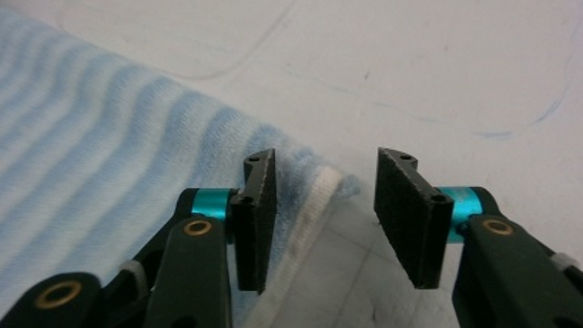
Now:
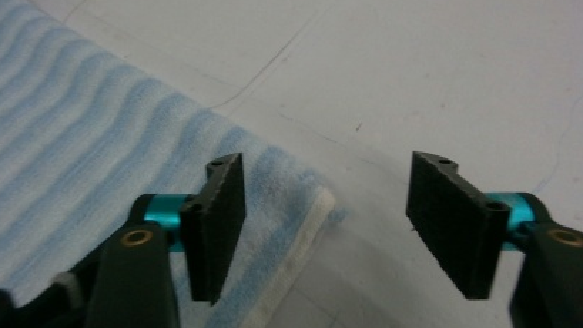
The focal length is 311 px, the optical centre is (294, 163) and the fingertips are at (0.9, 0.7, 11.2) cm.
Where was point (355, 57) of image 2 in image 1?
[355, 14]
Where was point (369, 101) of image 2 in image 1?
[374, 51]
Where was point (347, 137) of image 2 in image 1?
[356, 85]
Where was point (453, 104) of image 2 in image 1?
[456, 46]
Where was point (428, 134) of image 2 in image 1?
[435, 74]
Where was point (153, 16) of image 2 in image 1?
[150, 1]
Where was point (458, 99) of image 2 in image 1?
[460, 40]
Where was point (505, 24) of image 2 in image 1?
out of view
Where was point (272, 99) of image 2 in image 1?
[278, 60]
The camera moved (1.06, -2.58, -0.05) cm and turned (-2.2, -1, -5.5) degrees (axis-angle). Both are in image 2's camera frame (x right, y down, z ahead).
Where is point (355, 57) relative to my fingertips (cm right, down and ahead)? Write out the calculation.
Match in image 1: (355, 14)
Lens distortion: small
Without the rotation = (355, 14) rotated by (2.2, 1, 5.5) degrees = (377, 5)
Disparity in y = 5 − 57 = -52 px
Pixels from centre = 5 − 163 = -158 px
Depth = (focal length × move down − pixels from centre × move ahead) ÷ disparity = (311 × (-2.58) − (-158) × (-0.05)) ÷ (-52) = (-802.38 − 7.9) ÷ (-52) = -810.28 ÷ (-52) = 15.6 cm
Right of the camera = (x − centre x) × depth ÷ focal length = (355 − 294) × 15.6 ÷ 311 = 3.1 cm
Down from the camera = (y − centre y) × depth ÷ focal length = (57 − 163) × 15.6 ÷ 311 = -5.3 cm
Offset = (right, down, depth) − fingertips = (3.1, -5.3, 15.6) − (0.9, 0.7, 11.2) = (2.2, -6.0, 4.4) cm
Is that point where the fingertips would close? no
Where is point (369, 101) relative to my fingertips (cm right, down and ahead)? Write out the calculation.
Match in image 1: (374, 51)
Lens distortion: small
Without the rotation = (374, 51) rotated by (2.2, 1, 5.5) degrees = (392, 45)
Disparity in y = 45 − 101 = -56 px
Pixels from centre = 45 − 163 = -118 px
Depth = (focal length × move down − pixels from centre × move ahead) ÷ disparity = (311 × (-2.58) − (-118) × (-0.05)) ÷ (-56) = (-802.38 − 5.9) ÷ (-56) = -808.28 ÷ (-56) = 14.4 cm
Right of the camera = (x − centre x) × depth ÷ focal length = (369 − 294) × 14.4 ÷ 311 = 3.5 cm
Down from the camera = (y − centre y) × depth ÷ focal length = (101 − 163) × 14.4 ÷ 311 = -2.9 cm
Offset = (right, down, depth) − fingertips = (3.5, -2.9, 14.4) − (0.9, 0.7, 11.2) = (2.6, -3.6, 3.2) cm
Is that point where the fingertips would close? no
